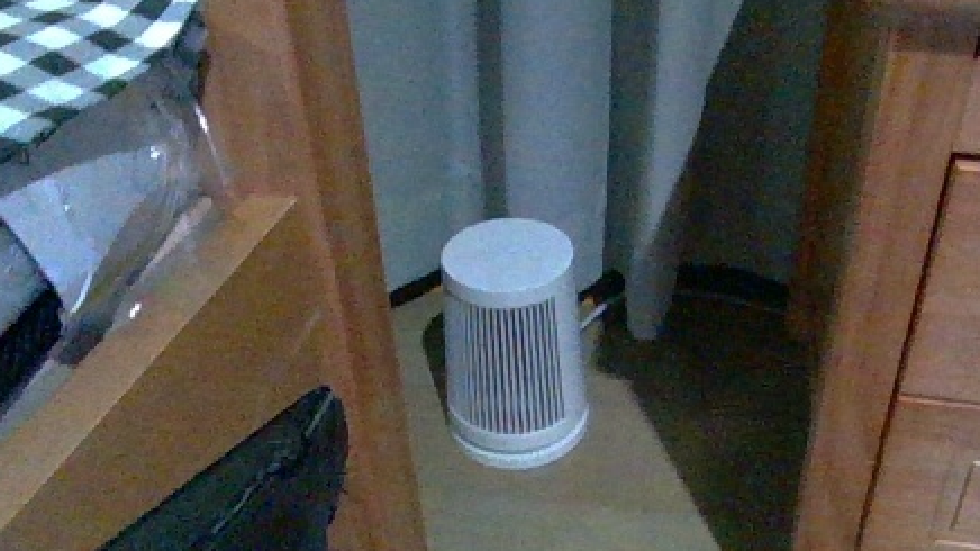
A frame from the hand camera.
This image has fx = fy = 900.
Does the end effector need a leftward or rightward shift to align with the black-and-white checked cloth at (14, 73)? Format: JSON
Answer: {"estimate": "left"}
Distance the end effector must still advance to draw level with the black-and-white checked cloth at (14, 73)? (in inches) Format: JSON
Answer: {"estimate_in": 7.3}
